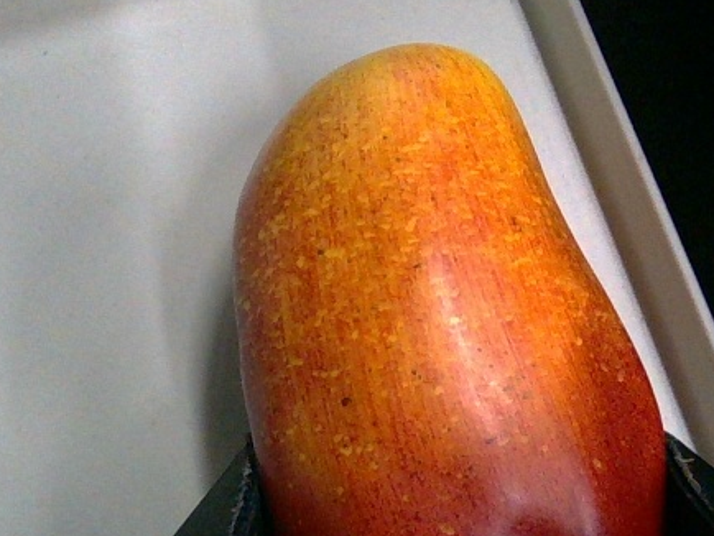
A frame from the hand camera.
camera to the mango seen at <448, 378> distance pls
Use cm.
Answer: 7.5
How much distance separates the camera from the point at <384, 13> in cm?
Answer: 15.9
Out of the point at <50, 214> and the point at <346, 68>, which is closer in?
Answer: point at <346, 68>
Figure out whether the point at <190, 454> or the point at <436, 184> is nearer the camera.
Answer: point at <436, 184>
